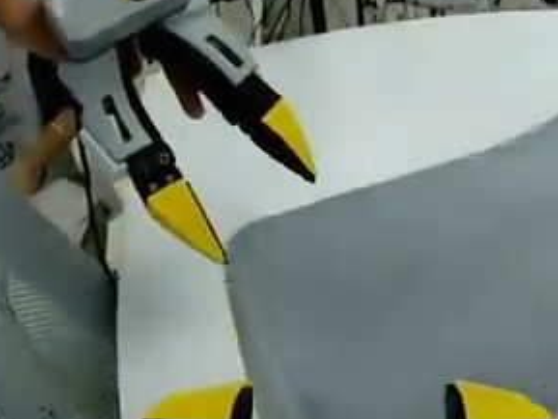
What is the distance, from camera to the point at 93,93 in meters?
0.196

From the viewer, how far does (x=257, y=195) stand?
0.328 metres

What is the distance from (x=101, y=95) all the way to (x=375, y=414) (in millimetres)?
208

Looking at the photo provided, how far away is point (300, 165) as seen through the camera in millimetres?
234

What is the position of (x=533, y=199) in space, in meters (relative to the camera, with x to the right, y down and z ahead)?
(0.184, -0.007, 0.257)

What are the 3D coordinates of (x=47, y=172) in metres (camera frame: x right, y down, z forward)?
(-0.516, -0.079, 0.801)

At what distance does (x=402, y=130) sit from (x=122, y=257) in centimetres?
27.2

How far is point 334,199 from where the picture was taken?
303 millimetres

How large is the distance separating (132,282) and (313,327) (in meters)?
0.135

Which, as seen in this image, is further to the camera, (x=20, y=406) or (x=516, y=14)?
(x=516, y=14)

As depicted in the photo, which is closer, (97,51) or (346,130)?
(97,51)

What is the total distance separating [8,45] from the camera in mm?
661

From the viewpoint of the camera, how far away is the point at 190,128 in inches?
18.49

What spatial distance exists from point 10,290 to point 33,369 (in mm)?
48

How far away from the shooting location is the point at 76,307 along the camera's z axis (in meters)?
0.230

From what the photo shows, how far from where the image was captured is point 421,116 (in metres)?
0.389

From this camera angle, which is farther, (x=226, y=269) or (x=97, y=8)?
(x=226, y=269)

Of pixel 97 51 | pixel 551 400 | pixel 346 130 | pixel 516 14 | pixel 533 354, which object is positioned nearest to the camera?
pixel 551 400

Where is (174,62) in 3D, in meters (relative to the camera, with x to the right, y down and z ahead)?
(-0.066, -0.089, 0.234)

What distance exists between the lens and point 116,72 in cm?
20.0

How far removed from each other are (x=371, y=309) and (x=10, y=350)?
0.658 feet

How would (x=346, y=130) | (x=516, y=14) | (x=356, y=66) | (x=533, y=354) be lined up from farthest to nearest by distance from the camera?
(x=516, y=14) → (x=356, y=66) → (x=346, y=130) → (x=533, y=354)

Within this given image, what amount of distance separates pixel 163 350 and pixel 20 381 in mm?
87
